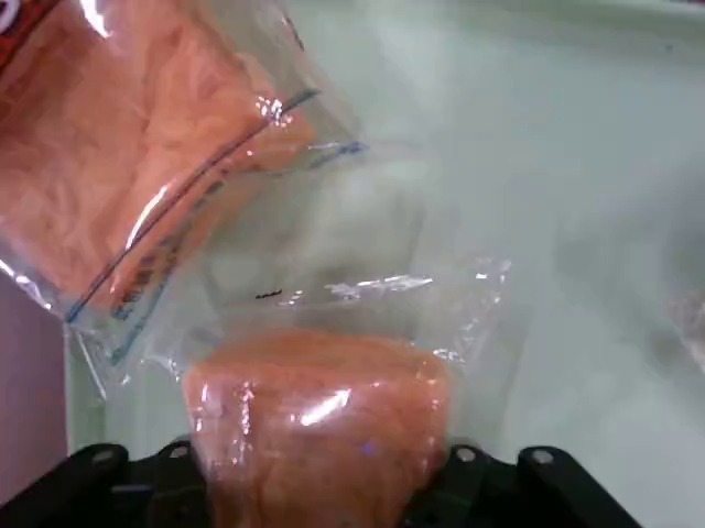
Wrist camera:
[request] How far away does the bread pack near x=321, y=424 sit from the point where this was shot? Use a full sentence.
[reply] From the look of it, the bread pack near x=321, y=424 is 0.099 metres from the camera.
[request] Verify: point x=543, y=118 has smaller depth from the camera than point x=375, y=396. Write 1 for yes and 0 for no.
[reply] 0
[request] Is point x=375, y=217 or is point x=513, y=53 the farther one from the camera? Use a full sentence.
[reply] Depth comparison of point x=375, y=217 and point x=513, y=53: the farther is point x=375, y=217.
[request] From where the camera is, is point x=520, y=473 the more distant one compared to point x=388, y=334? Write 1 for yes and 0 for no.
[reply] 0
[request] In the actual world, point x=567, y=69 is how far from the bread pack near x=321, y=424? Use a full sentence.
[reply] A string stretched from point x=567, y=69 to the bread pack near x=321, y=424 would measure 0.123 metres.
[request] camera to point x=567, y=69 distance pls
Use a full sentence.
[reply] The distance between the camera and point x=567, y=69 comes out to 0.127 metres.
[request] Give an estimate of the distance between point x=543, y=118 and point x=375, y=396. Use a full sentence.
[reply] In the real scene, point x=543, y=118 and point x=375, y=396 are separated by 0.099 metres, point to point.
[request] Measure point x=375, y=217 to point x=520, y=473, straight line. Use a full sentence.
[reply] In the real scene, point x=375, y=217 and point x=520, y=473 are separated by 0.090 metres, point to point.
